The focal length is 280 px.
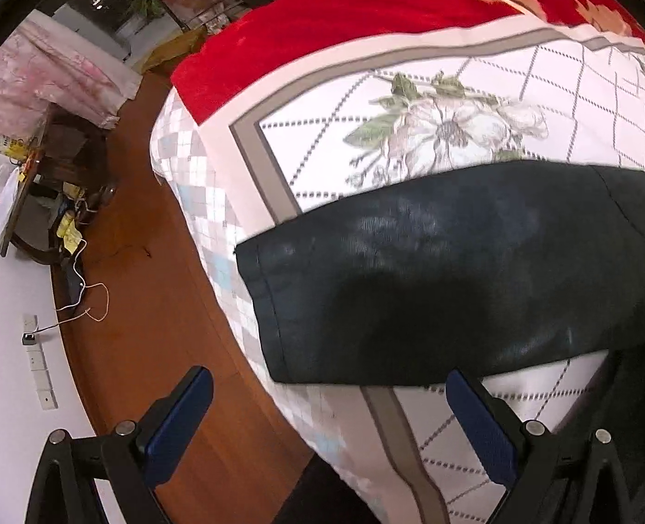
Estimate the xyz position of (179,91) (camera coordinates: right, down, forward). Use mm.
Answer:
(-157, -191, 241)

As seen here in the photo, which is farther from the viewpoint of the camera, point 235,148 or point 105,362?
point 105,362

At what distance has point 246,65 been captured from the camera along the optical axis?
0.736 feet

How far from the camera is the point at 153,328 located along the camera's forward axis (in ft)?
3.046

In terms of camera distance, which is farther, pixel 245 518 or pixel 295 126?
pixel 245 518

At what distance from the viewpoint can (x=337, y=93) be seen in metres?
0.192

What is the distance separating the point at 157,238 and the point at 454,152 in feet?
3.567

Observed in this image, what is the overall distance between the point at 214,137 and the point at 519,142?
25.0 centimetres

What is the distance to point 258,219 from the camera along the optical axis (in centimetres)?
20.0

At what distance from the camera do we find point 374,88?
0.618ft

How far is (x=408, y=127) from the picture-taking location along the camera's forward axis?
0.595 ft

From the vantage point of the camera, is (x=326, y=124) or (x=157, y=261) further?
(x=157, y=261)

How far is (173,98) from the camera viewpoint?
0.266 meters

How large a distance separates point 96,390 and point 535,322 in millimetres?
1635

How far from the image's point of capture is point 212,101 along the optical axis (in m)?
0.225

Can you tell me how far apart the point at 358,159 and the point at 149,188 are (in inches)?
45.62

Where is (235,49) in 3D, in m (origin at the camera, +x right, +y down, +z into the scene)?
(-0.096, -0.236, 0.236)

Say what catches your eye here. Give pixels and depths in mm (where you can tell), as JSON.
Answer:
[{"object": "small table", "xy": [63, 156]}, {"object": "white floral quilt", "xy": [442, 124], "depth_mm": 179}, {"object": "wooden floor", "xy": [151, 304], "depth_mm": 944}, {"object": "red blanket", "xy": [349, 22]}]
